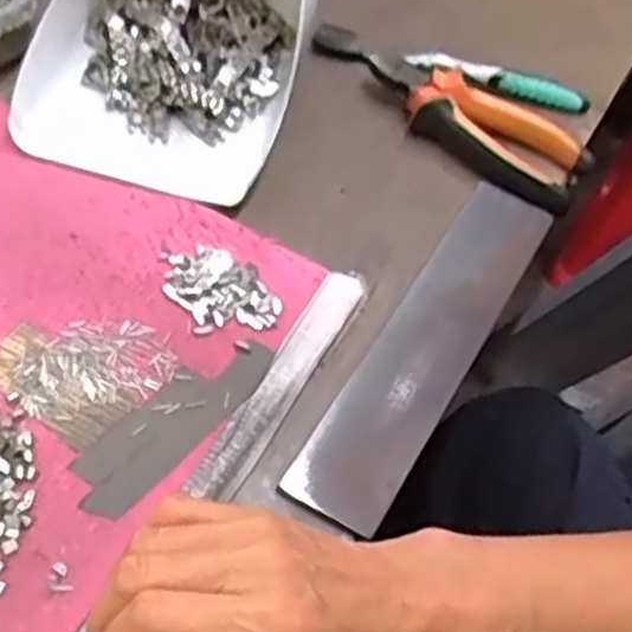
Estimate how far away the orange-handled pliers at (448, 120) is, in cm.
56.3
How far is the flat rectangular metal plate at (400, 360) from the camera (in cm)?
47.2
